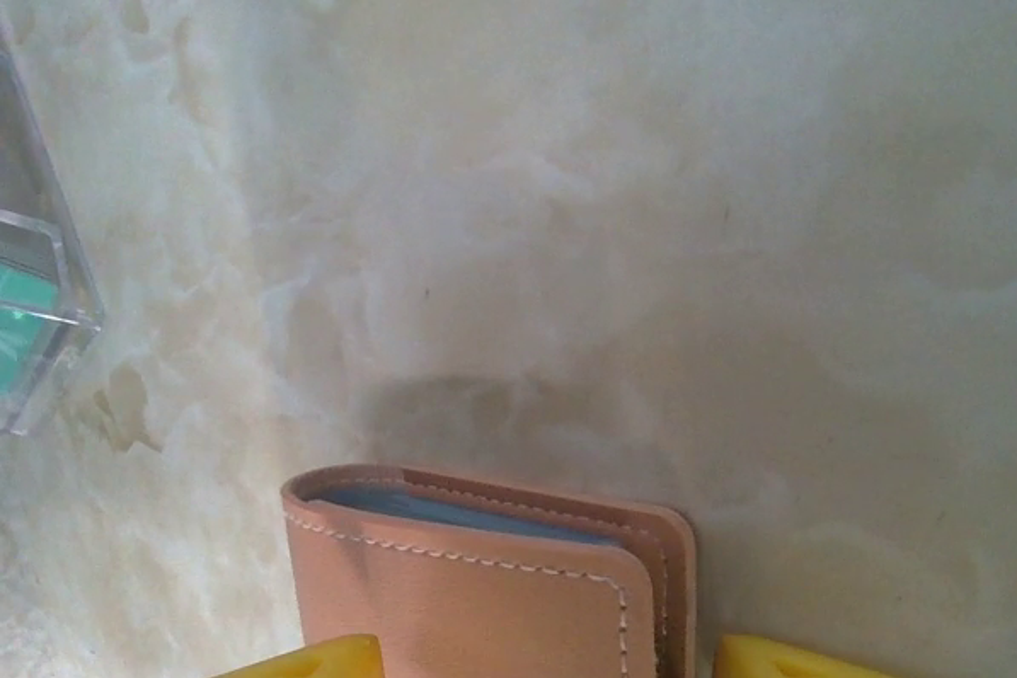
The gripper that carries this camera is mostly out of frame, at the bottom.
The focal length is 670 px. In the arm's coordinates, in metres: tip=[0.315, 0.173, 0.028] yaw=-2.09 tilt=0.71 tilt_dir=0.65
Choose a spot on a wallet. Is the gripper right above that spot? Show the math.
Wallet: at (532, 614)
Going straight down, the gripper lands at: (550, 669)
Gap right in the picture ≈ 0.002 m
Gap up in the picture ≈ 0.012 m
Picture right, in the arm's axes = (cos(yaw), sin(yaw)) = (cos(-2.09), sin(-2.09)) = (-0.496, -0.868)
Picture up, in the arm's axes = (-sin(yaw), cos(yaw)) = (0.868, -0.496)
Move = gap right × picture right + gap up × picture up = 0.002 × (-0.496, -0.868) + 0.012 × (0.868, -0.496) = (0.009, -0.008) m
Goal = tip + move = (0.315, 0.173) + (0.009, -0.008) = (0.324, 0.165) m
Distance to move = √(0.009² + (-0.008)²) = 0.012 m
Lined up (within 0.02 m)? 0.012 < 0.02, so yes
